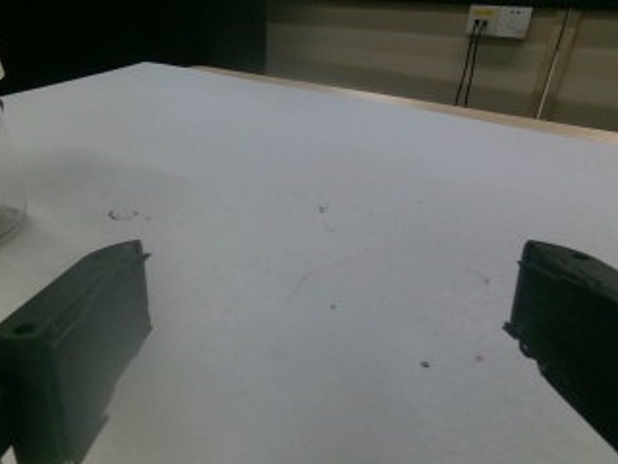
Relative to the camera, is the point at (180, 294) farther off than the point at (528, 316)? Write 1 for yes and 0 for no.
Answer: 1
Is the separation between the point at (510, 225) and the camera under 100 mm? Write 1 for yes and 0 for no.
Answer: 0
From the camera's point of view, is the point at (559, 33) or the point at (311, 403) farther away?
Answer: point at (559, 33)
How much extra depth does the point at (373, 269) have over the point at (184, 416), in millimetres? Number only.
Answer: 70
